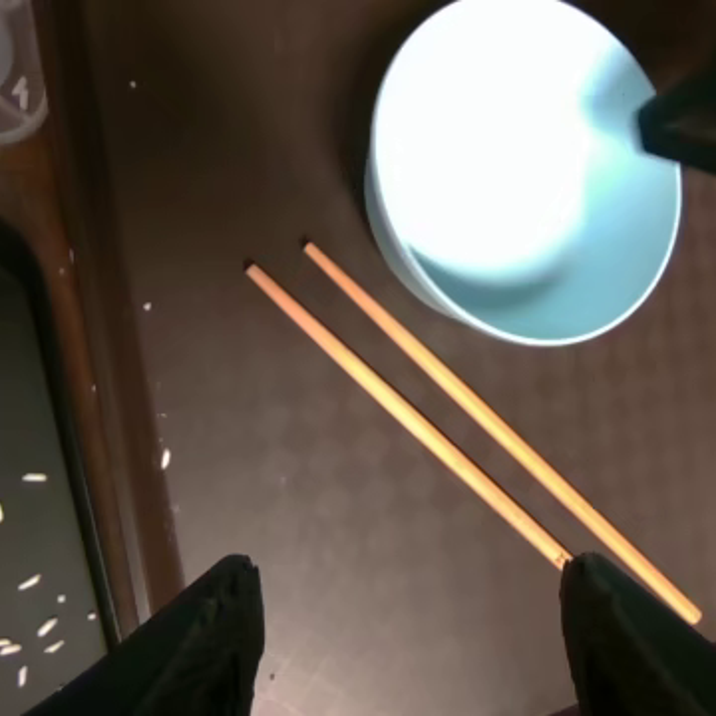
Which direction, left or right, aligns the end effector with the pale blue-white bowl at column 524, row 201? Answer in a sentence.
To bring the tool in line with the pale blue-white bowl, nudge it right.
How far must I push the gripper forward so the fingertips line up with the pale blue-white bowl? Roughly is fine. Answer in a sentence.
Looking down the gripper's axis, the fingertips are behind the pale blue-white bowl by 19 cm.
